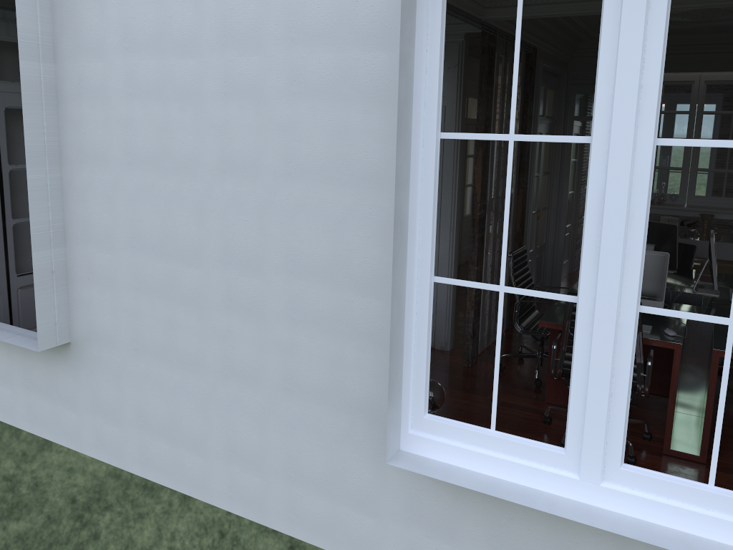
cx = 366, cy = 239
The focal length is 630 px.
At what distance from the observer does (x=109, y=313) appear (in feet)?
11.6

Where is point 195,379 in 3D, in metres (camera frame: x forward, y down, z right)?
(3.29, 0.73, -0.89)

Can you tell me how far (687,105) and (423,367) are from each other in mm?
6134

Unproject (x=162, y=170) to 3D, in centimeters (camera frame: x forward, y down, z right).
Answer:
(320, -35, -103)

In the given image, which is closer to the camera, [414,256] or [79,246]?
[414,256]

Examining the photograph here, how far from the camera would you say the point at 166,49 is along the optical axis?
10.1ft

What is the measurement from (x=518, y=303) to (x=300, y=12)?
125 inches

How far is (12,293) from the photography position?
5.11 meters

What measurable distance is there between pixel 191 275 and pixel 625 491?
2160mm

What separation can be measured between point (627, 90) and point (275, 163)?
4.94 feet

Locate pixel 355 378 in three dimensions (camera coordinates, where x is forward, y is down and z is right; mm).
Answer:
(2806, 615, -49)

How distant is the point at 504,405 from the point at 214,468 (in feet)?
7.35

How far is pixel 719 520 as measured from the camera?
2.04 metres

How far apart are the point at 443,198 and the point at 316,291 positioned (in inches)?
115

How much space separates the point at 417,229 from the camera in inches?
95.1

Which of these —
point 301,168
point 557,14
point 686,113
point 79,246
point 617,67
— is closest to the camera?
point 617,67

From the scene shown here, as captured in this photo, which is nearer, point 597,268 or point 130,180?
point 597,268

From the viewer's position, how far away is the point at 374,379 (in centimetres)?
276

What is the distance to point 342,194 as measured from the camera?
2.71 meters

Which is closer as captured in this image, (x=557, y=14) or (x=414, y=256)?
(x=414, y=256)

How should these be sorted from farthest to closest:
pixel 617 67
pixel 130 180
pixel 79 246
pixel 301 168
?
pixel 79 246, pixel 130 180, pixel 301 168, pixel 617 67

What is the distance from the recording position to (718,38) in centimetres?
651

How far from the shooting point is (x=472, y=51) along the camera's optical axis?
812 centimetres
